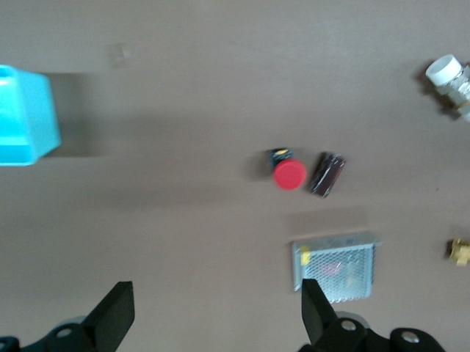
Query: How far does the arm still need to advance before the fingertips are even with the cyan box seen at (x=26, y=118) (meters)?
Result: 0.161 meters
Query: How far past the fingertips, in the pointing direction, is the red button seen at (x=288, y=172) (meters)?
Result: 0.183 meters
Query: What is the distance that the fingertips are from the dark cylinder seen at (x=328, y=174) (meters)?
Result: 0.283 meters
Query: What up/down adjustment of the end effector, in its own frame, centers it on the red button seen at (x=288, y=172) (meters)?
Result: up by 0.054 meters
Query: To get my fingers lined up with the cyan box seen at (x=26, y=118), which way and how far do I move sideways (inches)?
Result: left by 8.9 inches
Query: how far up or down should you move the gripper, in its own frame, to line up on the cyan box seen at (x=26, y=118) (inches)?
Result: up by 4.6 inches
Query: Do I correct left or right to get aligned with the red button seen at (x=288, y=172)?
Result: right
